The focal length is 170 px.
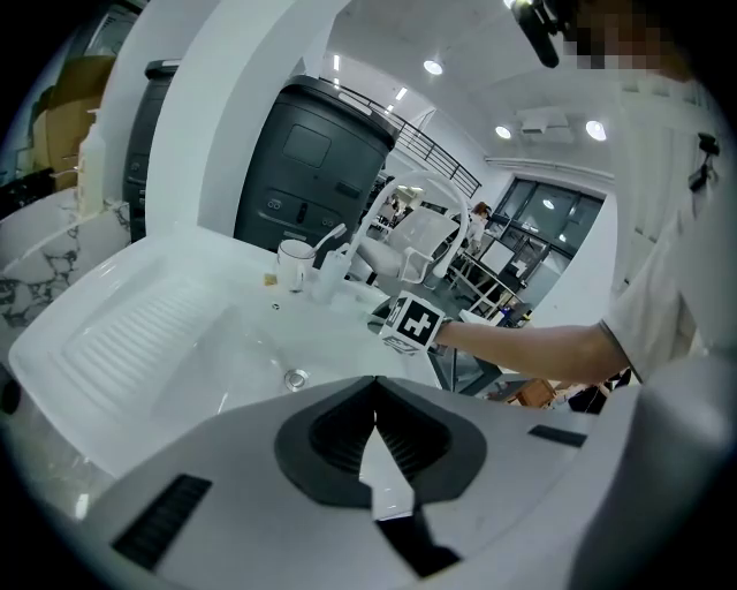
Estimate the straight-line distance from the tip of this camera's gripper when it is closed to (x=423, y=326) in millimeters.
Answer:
147

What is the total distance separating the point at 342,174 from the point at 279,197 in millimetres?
265

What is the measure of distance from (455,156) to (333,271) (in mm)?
6747

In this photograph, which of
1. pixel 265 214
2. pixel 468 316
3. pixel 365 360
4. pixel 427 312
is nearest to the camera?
pixel 427 312

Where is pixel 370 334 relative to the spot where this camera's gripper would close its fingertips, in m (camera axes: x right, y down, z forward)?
(-0.011, 0.047, 0.299)

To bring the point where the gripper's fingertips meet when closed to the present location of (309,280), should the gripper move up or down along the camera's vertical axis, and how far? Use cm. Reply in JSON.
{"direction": "up", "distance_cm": 8.3}

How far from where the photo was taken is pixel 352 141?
1.776 ft

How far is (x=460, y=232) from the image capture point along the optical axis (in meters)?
0.343

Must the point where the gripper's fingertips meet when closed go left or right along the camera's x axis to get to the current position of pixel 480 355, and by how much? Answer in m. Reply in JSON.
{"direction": "right", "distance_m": 0.172}

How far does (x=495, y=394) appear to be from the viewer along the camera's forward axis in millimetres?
1076

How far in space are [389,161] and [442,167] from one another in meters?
1.824

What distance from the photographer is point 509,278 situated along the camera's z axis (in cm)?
252.9

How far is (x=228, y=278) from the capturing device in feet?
1.005

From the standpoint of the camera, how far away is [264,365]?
0.343 metres

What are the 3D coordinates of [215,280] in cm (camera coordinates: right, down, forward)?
(-33.4, -2.7, 29.9)

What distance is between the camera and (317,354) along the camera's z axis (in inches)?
16.52

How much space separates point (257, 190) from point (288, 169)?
0.140 meters

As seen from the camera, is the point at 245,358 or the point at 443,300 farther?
the point at 443,300

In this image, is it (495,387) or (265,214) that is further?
(495,387)

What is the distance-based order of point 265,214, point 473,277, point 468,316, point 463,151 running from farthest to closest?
point 463,151 → point 473,277 → point 468,316 → point 265,214

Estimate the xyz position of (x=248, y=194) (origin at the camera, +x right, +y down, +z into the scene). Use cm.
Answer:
(-46.4, -37.3, 52.0)

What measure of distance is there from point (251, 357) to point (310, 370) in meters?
0.145

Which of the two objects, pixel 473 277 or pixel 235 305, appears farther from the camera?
pixel 473 277

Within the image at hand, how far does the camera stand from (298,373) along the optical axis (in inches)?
15.15

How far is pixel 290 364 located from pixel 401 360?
26.7cm

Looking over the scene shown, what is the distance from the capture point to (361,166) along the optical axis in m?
0.621

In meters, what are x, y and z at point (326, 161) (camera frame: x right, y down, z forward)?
(-0.172, -0.500, 0.558)
